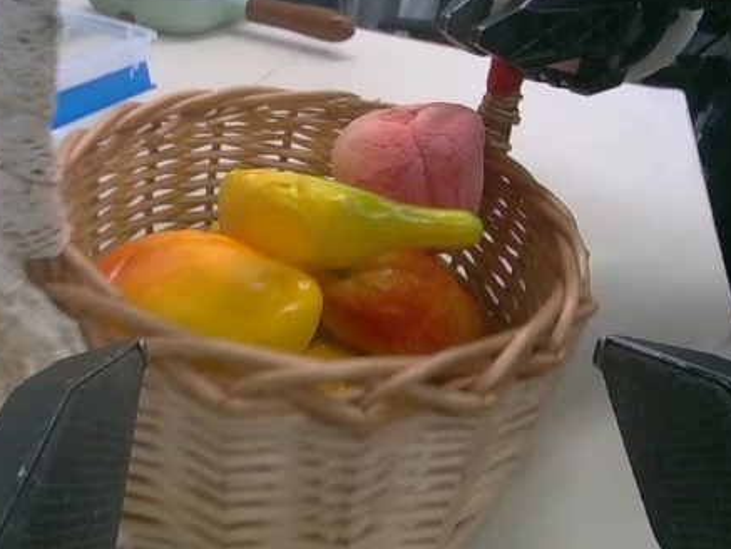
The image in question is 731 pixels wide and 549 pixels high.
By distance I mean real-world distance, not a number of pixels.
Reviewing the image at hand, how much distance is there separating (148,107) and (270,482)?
174 millimetres

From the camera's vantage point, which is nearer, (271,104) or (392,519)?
(392,519)

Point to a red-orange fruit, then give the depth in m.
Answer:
(403,302), 0.242 m

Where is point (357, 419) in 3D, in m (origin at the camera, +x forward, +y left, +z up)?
(0.162, 0.002, -0.036)

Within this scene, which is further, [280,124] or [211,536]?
[280,124]

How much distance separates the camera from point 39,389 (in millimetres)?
72

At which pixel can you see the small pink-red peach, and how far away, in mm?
(410, 153), 257 mm

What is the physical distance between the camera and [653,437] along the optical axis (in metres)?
0.09

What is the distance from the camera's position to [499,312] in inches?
10.99

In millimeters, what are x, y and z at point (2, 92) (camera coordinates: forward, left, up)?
(136, 78, 39)

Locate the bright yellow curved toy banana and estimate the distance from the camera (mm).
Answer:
[333, 218], 217 mm

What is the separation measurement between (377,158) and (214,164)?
0.09 meters

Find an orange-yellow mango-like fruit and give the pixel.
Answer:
(206, 285)

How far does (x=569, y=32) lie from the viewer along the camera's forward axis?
10.09 inches

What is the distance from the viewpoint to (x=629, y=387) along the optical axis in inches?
3.81

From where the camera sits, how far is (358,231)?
222 millimetres

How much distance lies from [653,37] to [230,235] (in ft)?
0.60

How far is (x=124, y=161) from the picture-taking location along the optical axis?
0.904 feet

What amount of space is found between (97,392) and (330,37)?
697 millimetres

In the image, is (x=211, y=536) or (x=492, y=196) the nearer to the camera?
(x=211, y=536)

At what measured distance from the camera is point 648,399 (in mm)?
92
